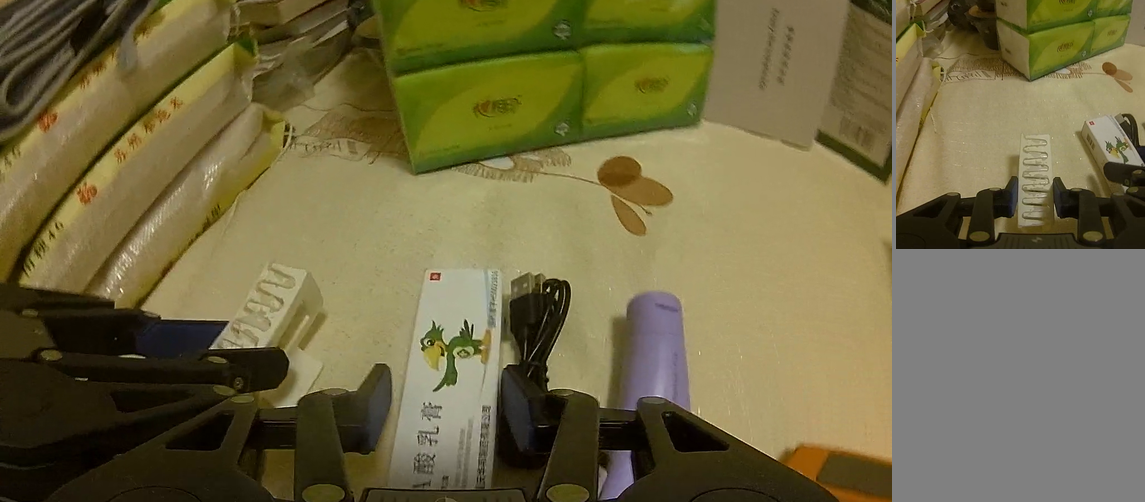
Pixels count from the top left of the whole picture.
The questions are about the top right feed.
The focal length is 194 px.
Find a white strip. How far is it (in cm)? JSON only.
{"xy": [1034, 177], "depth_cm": 14.1}
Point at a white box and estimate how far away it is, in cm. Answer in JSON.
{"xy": [1112, 145], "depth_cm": 18.4}
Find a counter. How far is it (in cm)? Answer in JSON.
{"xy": [990, 130], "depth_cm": 23.4}
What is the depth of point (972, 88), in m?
0.28
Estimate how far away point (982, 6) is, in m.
0.29
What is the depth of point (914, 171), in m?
0.20
